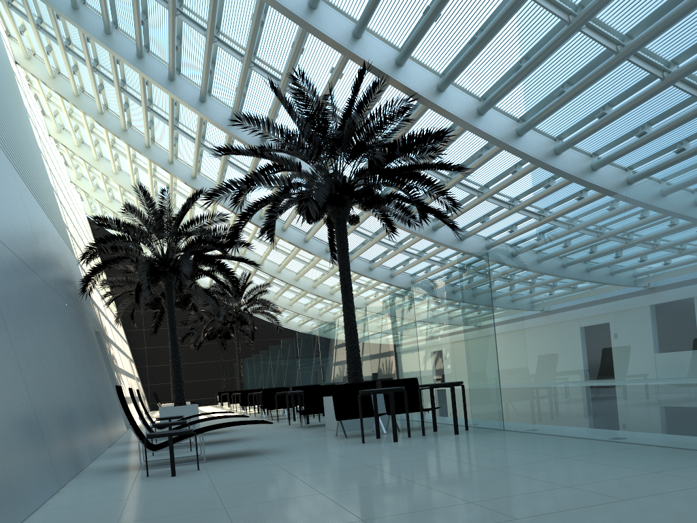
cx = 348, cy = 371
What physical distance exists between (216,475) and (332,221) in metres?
7.08

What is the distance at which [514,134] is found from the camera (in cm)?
1229

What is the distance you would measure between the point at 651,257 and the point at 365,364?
343 inches

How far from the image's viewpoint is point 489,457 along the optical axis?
6.25m

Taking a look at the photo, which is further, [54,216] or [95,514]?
[54,216]

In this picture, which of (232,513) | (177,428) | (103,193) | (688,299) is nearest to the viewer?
(232,513)

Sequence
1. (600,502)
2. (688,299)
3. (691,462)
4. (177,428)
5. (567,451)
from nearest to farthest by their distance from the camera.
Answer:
1. (600,502)
2. (691,462)
3. (688,299)
4. (567,451)
5. (177,428)

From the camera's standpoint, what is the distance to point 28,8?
679 inches

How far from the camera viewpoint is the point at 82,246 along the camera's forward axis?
958 inches

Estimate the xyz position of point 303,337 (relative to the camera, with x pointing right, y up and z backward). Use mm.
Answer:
(-1492, 1139, -19566)

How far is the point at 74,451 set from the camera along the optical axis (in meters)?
8.32

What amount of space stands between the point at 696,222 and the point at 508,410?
3.84 metres

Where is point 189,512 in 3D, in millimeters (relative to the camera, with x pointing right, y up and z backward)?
(-1286, -1136, -4801)

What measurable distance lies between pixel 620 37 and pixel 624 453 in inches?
294

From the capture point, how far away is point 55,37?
18336 mm

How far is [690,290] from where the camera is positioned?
5481 mm

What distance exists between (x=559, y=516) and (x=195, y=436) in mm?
4879

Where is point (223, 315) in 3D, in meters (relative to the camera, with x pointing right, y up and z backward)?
(-5.86, 2.64, -27.85)

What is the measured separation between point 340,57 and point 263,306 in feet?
58.6

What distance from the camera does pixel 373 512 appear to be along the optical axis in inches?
166

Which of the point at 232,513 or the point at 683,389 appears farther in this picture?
the point at 683,389

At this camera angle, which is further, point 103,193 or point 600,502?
point 103,193

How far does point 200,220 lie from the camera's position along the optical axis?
16.4 meters
